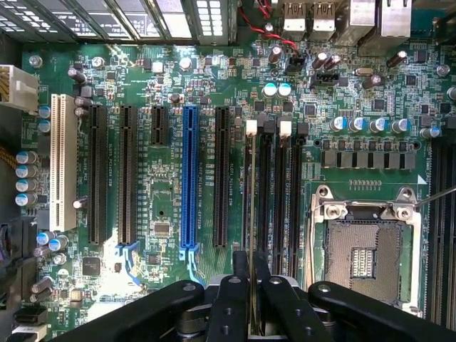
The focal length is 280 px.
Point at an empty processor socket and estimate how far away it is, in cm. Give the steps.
Position in the image: (370, 260)
Opposite edges: (326, 256), (399, 262)
Apparent size = sqrt((399 - 326)**2 + (262 - 256)**2) = 73 px
True size ~ 4.9 cm
Distance = focal length * true size / apparent size = 280 * 4.9 / 73 = 18.8 cm
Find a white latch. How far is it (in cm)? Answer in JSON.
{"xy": [250, 129], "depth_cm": 16.9}
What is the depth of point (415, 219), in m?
0.185
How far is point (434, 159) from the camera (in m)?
0.184
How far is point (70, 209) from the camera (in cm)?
18.0
